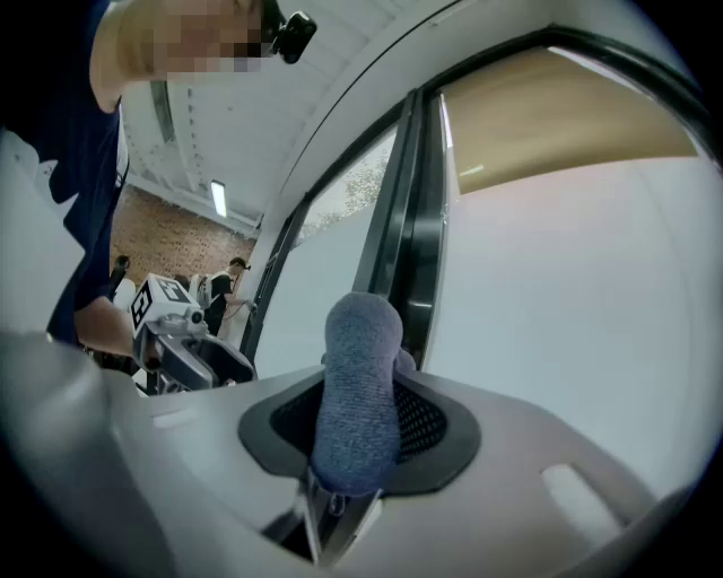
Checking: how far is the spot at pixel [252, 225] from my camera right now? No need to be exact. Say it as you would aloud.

Three hundred twenty-five centimetres.

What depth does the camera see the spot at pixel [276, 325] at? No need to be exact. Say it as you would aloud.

One hundred twenty centimetres.

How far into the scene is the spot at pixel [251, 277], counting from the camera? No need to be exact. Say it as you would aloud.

Two hundred thirty-six centimetres.

